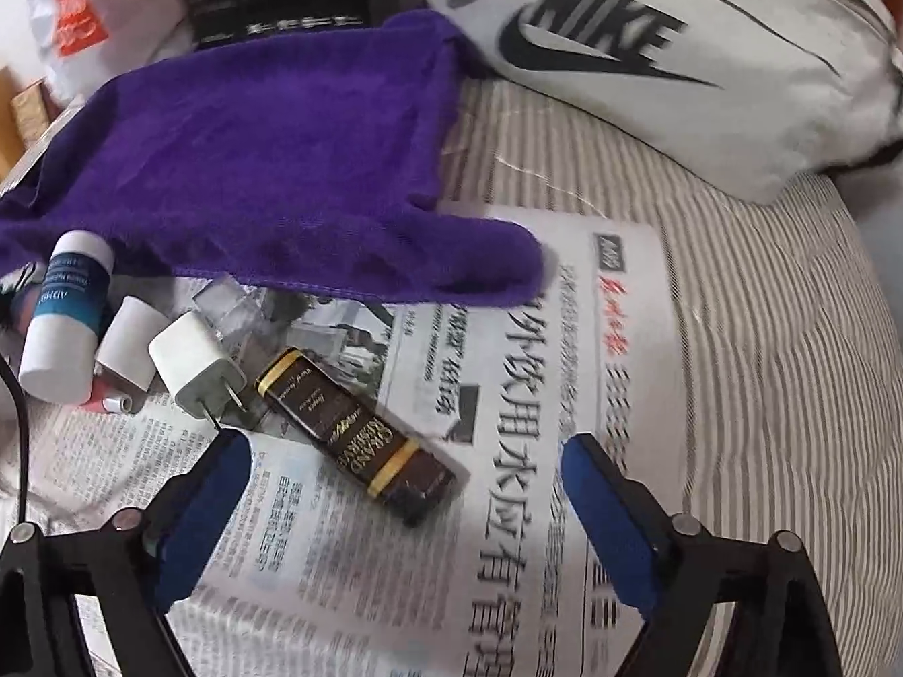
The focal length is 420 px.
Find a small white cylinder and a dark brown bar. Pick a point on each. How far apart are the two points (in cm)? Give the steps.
Small white cylinder: at (128, 346), depth ~ 14.1 cm
Dark brown bar: at (360, 433), depth ~ 13.3 cm
Gap across the image ~ 10.1 cm
Depth gap = 14.1 - 13.3 = 0.8 cm
Distance = sqrt(gap across the image**2 + depth gap**2) = sqrt(10.1**2 + 0.8**2) = 10.1 cm
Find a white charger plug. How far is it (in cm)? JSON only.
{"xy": [196, 366], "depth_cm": 13.3}
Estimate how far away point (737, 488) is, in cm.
11.6
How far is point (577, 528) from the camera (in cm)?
11.7
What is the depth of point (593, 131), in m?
0.230
